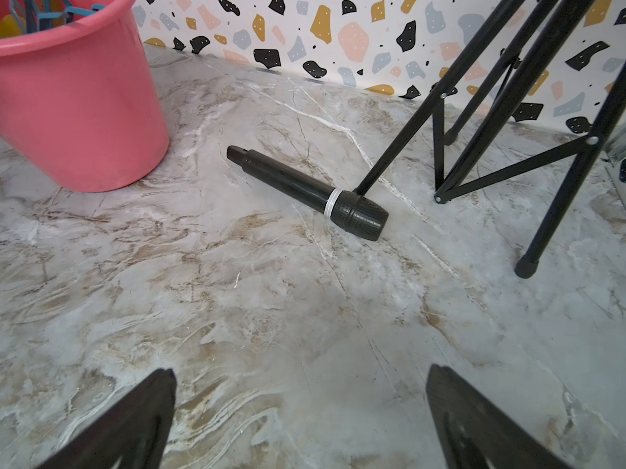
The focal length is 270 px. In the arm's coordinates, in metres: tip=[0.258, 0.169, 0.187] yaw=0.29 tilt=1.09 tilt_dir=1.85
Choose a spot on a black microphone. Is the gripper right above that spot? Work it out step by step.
Black microphone: at (350, 210)
Going straight down, the gripper lands at: (299, 413)
Error right in the image ≈ 0.054 m
Error up in the image ≈ 0.181 m
Image right, in the arm's axes = (cos(yaw), sin(yaw)) = (cos(0.29), sin(0.29)) = (0.958, 0.286)
Image up, in the arm's axes = (-sin(yaw), cos(yaw)) = (-0.286, 0.958)
Move = error right × image right + error up × image up = 0.054 × (0.958, 0.286) + 0.181 × (-0.286, 0.958) = (0.000, 0.189) m
Target = tip + move = (0.258, 0.169) + (0.000, 0.189) = (0.258, 0.358) m
Distance to move = √(0.000² + 0.189²) = 0.189 m
Lined up (within 0.02 m)? 0.189 ≥ 0.02, so no
